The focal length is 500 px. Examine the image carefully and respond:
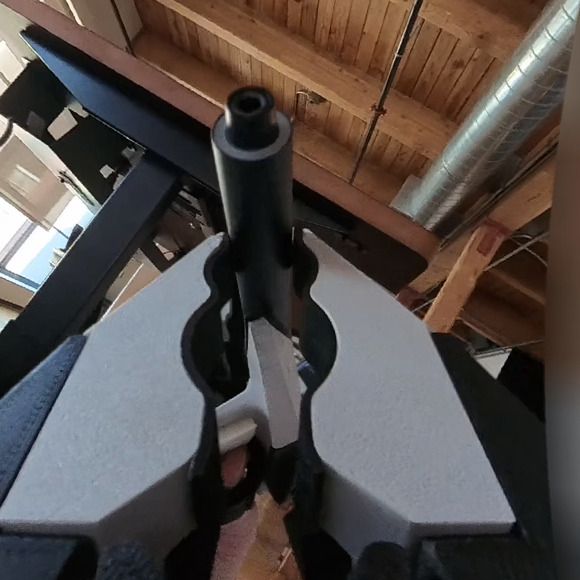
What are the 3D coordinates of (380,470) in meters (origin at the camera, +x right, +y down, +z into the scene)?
(0.012, 0.025, 0.071)

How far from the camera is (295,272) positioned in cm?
12.7

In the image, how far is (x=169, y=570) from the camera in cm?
18.0

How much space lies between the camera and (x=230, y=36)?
4.121 meters

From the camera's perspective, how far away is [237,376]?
225 mm

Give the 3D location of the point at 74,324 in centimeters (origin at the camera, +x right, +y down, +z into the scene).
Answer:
(-28.9, 4.5, 65.2)

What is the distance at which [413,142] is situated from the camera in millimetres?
4010

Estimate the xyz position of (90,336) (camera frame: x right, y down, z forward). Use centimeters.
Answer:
(-3.8, 0.9, 9.3)

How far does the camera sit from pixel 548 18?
2182mm

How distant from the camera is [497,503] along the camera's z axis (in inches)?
2.67

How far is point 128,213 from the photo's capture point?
68.1 centimetres

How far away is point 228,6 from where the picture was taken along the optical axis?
4.145 m
